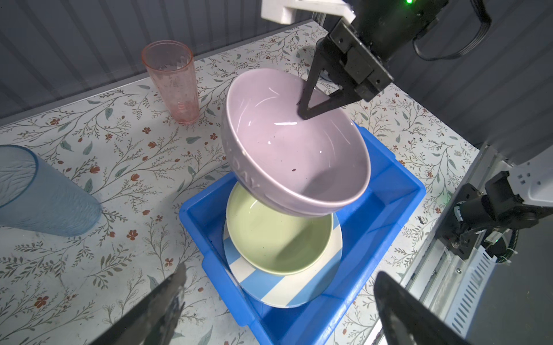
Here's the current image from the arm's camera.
The blue tumbler seen at (60, 203) lies ahead of the gripper tips, along the gripper axis, by 6.1in.
To center on the pink tumbler seen at (168, 58), the arm must translate left.
Reaching the blue-white striped plate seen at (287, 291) means the fingers travel 0.7in to the right, 7.6in down and 4.9in forward.
The lateral shift required before the jaws line up with the blue tumbler seen at (60, 203) is 11.2in to the left.
The gripper's remaining advance to be level with the pink tumbler seen at (168, 58) is 14.6in.
The separation between the fingertips and the lilac bowl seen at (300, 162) measures 6.5in.
